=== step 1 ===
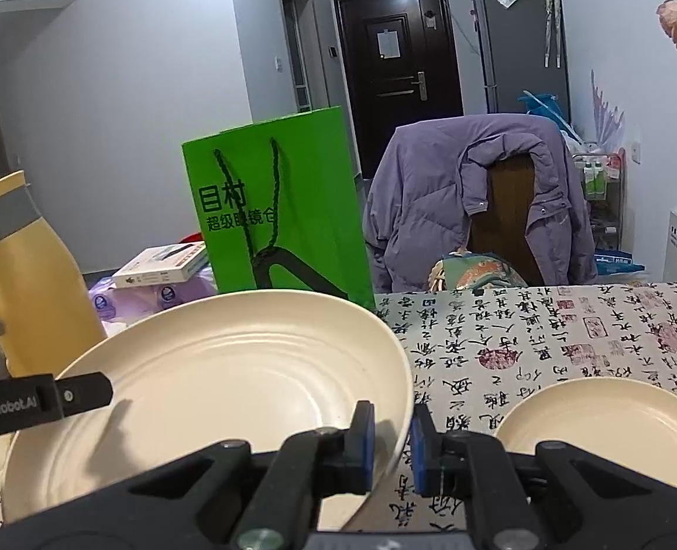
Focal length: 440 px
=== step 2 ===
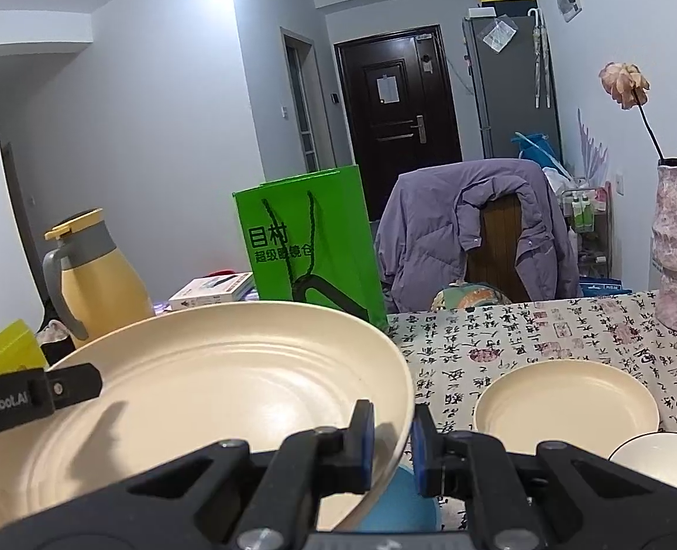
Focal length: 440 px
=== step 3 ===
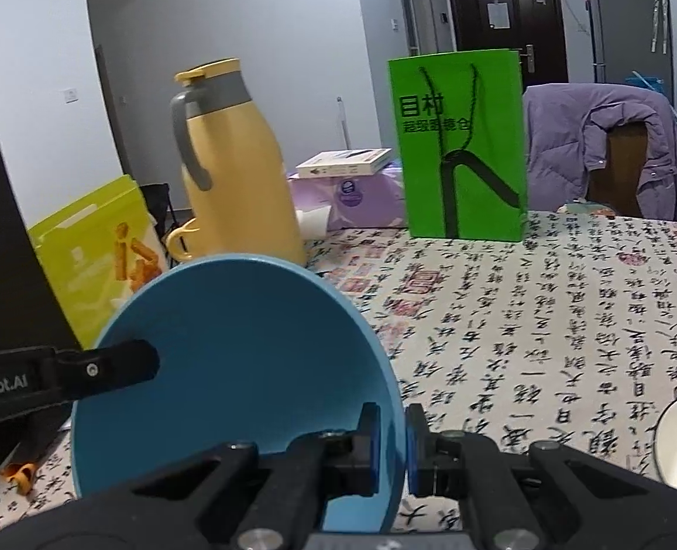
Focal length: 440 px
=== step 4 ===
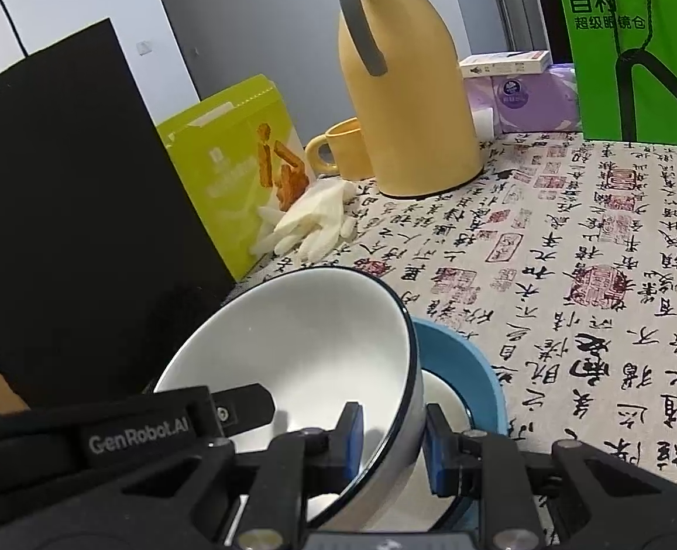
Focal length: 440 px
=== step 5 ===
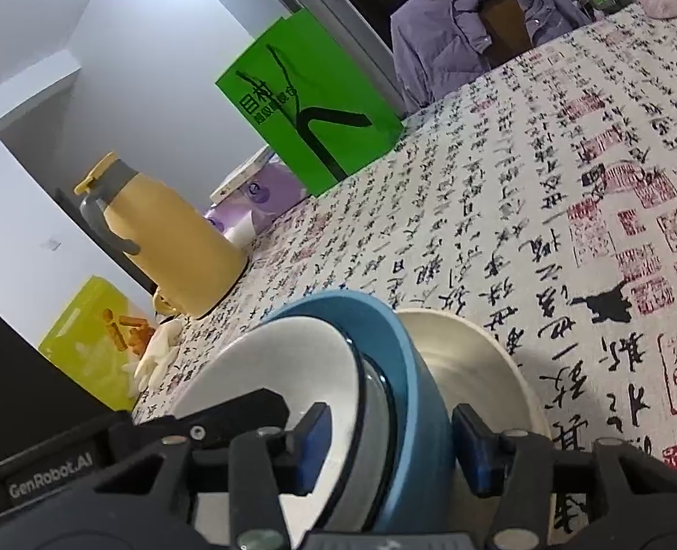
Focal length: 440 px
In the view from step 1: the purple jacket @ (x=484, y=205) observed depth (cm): 105
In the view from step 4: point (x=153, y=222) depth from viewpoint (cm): 40
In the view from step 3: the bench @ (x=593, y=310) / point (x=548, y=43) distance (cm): 468
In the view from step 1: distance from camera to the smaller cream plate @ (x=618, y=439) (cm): 30
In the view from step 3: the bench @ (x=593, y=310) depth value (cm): 41
